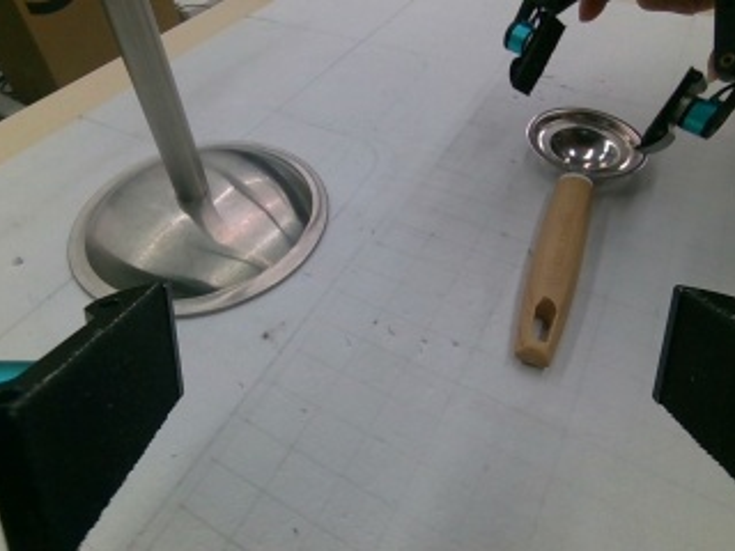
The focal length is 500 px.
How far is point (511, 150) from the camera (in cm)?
34.6
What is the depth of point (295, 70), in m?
0.434
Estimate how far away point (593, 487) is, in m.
0.188
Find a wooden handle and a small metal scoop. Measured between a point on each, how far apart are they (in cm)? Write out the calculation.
Wooden handle: pixel (561, 237), depth ≈ 25.9 cm
Small metal scoop: pixel (584, 141), depth ≈ 32.8 cm
Difference across the image ≈ 8.1 cm
Depth difference = 32.8 − 25.9 = 6.9 cm
Distance = √(difference across the image² + depth difference²) = √(8.1² + 6.9²) = 10.6 cm
